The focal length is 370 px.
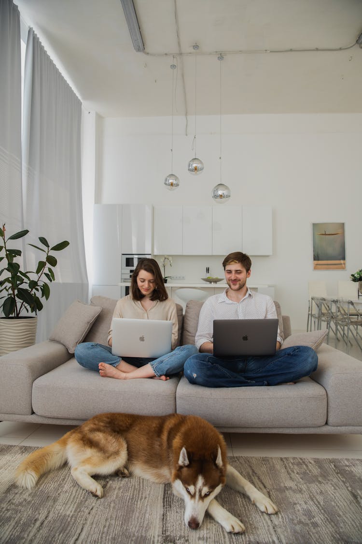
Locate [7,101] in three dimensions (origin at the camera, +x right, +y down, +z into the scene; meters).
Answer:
(-1.74, -1.70, 3.65)

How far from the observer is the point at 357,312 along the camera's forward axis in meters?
4.71

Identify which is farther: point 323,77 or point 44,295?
point 323,77

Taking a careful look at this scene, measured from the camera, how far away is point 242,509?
1.41 m

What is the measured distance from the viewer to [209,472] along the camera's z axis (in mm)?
1284

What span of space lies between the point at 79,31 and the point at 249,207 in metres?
3.53

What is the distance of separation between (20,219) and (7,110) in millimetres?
1087

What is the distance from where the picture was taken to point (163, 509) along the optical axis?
1.42 m

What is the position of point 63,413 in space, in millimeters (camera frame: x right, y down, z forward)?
(-628, 756, 1951)

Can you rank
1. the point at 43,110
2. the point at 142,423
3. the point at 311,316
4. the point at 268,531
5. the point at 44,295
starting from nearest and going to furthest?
the point at 268,531
the point at 142,423
the point at 44,295
the point at 43,110
the point at 311,316

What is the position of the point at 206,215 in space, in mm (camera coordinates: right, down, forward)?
(447, -970, 6328)

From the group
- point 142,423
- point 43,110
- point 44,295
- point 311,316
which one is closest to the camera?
point 142,423

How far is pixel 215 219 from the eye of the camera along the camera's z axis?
20.7 ft

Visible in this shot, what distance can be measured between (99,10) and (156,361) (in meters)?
3.97

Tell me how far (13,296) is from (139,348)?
4.90 ft

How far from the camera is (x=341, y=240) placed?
646 cm

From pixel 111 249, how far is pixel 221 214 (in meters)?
1.99

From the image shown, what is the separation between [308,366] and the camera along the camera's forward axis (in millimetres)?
1958

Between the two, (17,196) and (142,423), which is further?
(17,196)

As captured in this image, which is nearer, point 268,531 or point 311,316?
point 268,531

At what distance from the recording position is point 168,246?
635cm

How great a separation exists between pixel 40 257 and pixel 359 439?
3781 millimetres

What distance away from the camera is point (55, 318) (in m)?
5.04
